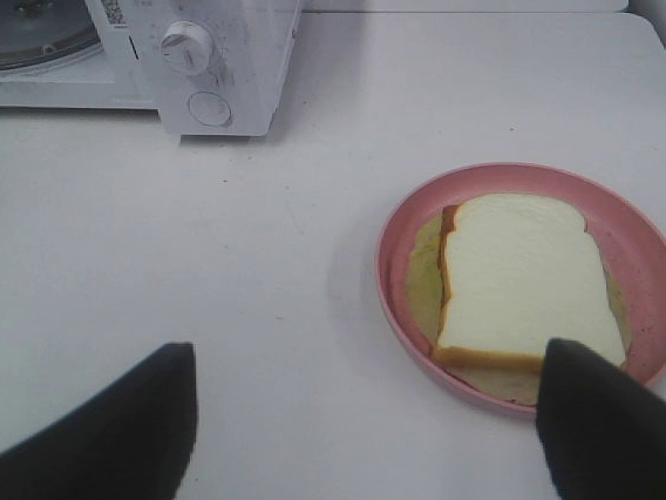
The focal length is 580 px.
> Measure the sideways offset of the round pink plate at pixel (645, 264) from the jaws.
20 centimetres to the right
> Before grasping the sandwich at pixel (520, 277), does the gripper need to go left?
No
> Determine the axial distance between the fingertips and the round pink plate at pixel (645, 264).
28 centimetres
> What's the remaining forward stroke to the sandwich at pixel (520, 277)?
23 centimetres
